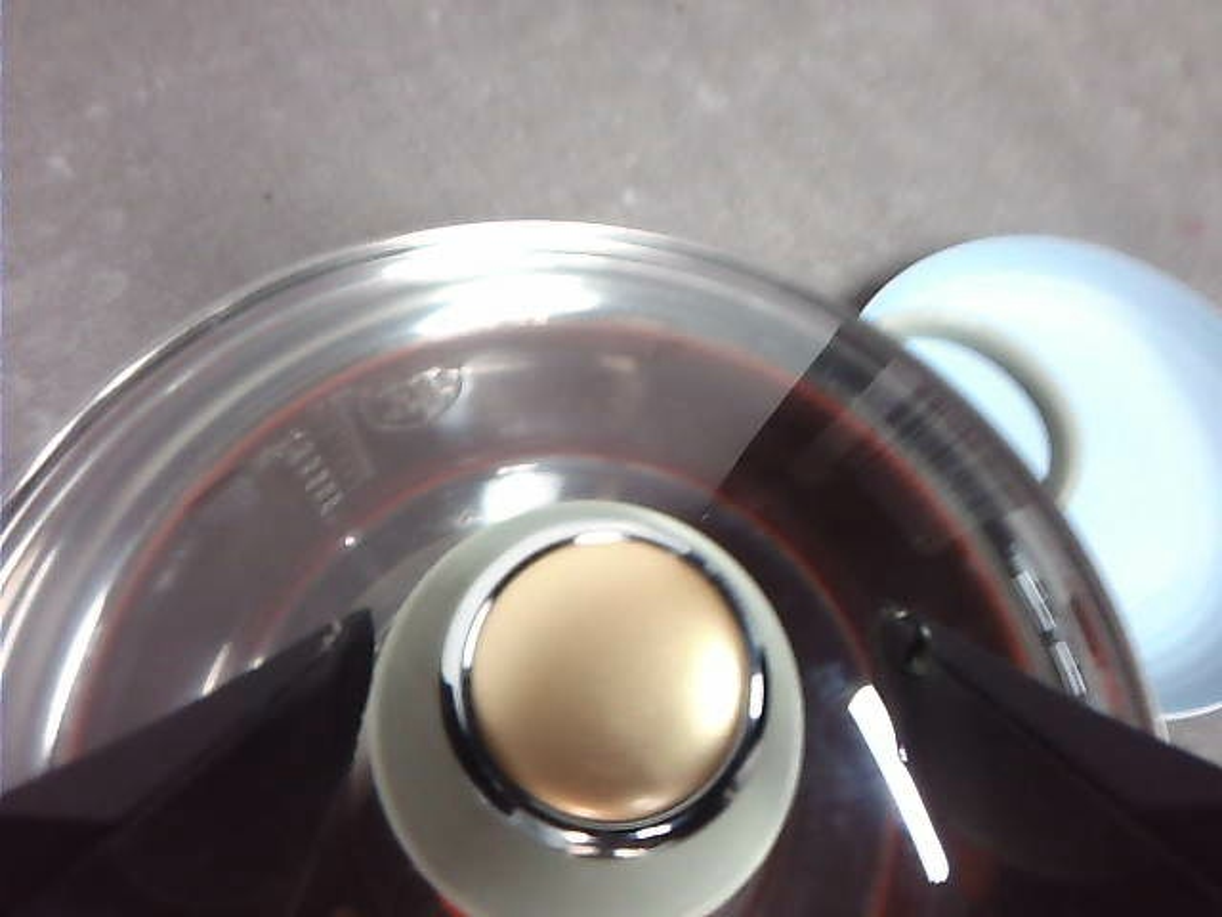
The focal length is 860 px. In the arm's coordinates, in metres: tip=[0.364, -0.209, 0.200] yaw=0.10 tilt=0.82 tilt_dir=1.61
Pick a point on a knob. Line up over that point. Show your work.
Knob: at (608, 690)
Where the gripper would land: (624, 635)
Offset right in the picture ≈ -0.003 m
Offset up in the picture ≈ -0.010 m
Picture right, in the arm's axes = (cos(yaw), sin(yaw)) = (cos(0.10), sin(0.10)) = (0.995, 0.100)
Picture up, in the arm's axes = (-sin(yaw), cos(yaw)) = (-0.100, 0.995)
Move = offset right * picture right + offset up * picture up = -0.003 * (0.995, 0.100) + (-0.010) * (-0.100, 0.995) = (-0.002, -0.010) m
Goal = tip + move = (0.364, -0.209) + (-0.002, -0.010) = (0.362, -0.219) m
Distance to move = sqrt((-0.002)^2 + (-0.010)^2) = 0.010 m
Lined up before moving (within 0.02 m)? 0.010 < 0.02, so yes
